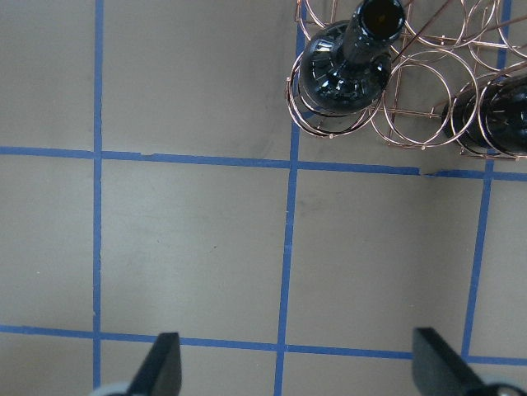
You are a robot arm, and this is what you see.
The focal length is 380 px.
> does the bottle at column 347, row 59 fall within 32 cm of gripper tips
yes
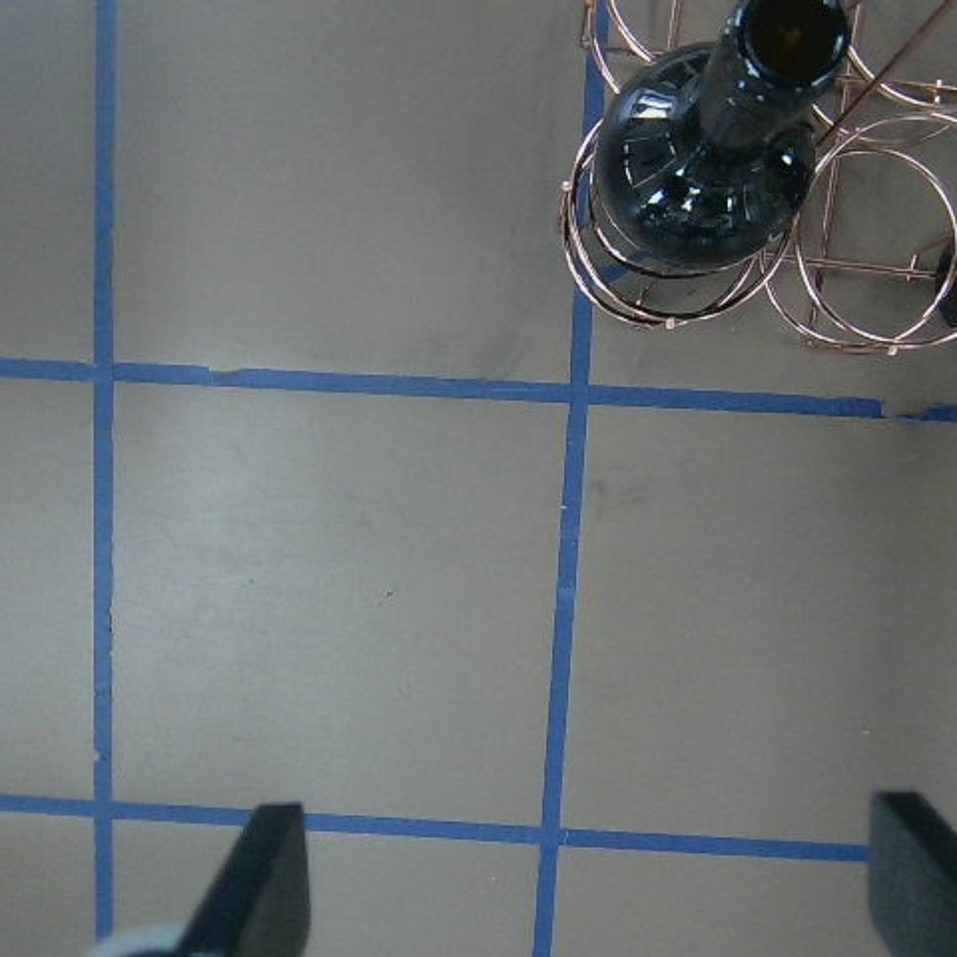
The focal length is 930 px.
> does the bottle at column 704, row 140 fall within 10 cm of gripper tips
no
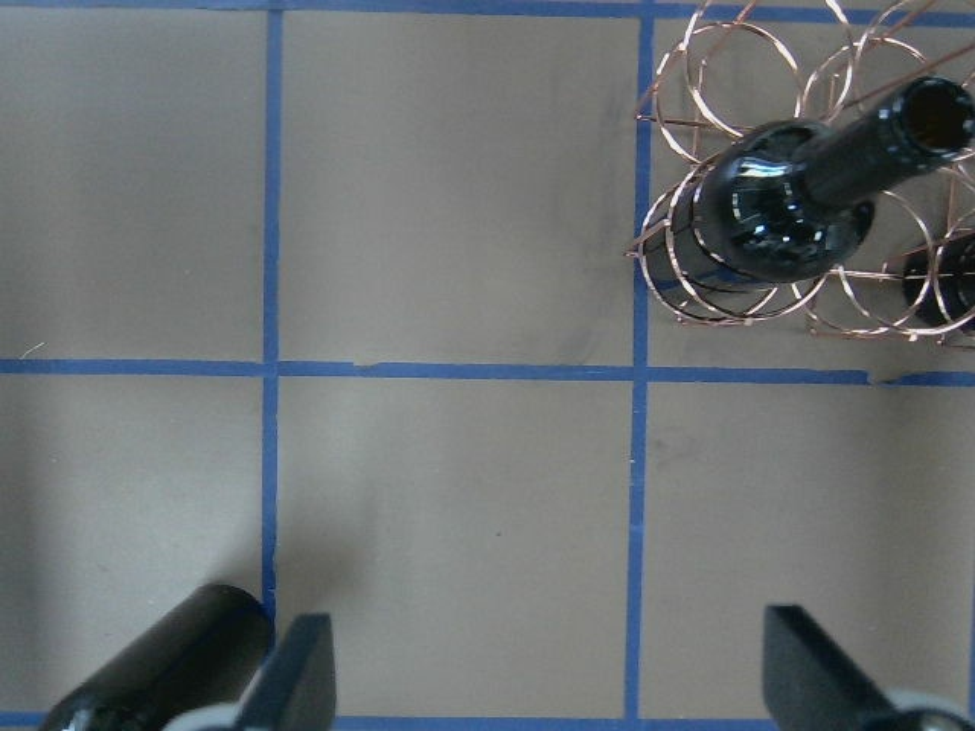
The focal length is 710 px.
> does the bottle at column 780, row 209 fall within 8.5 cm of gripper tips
no
